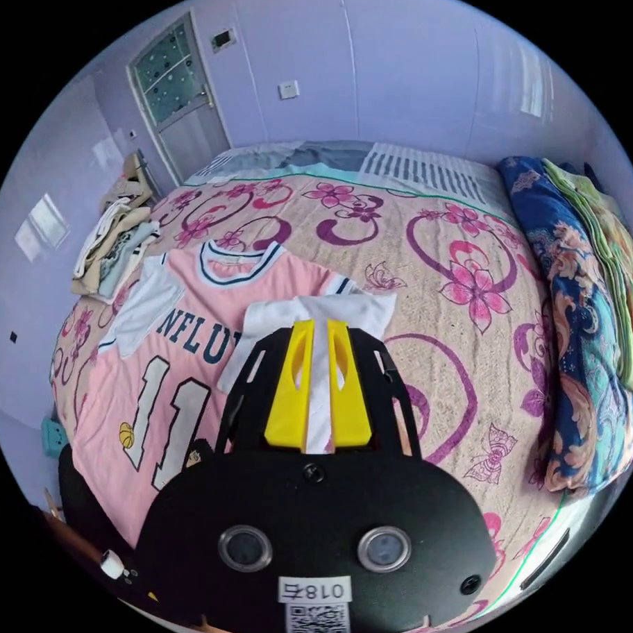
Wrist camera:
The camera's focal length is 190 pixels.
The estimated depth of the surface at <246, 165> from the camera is 66.8 centimetres.
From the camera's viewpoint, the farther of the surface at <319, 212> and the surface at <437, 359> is the surface at <319, 212>.
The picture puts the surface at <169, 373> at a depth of 24.2 centimetres.
